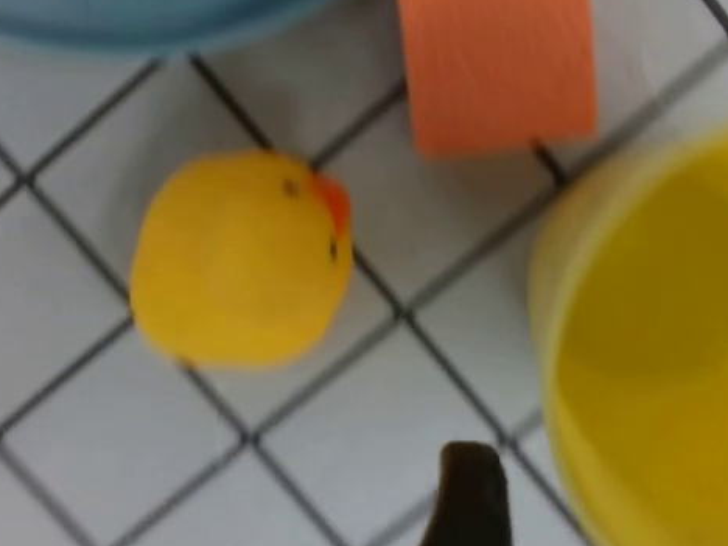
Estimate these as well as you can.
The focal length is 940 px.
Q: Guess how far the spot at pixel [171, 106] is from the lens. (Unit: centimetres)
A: about 21.8 centimetres
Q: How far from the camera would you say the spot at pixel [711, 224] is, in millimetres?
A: about 216 millimetres
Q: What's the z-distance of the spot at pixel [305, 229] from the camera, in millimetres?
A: about 182 millimetres
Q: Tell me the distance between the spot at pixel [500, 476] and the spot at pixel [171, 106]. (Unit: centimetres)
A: about 14.3 centimetres
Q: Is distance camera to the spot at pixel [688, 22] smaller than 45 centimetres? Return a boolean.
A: true
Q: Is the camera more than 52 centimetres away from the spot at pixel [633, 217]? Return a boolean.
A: false
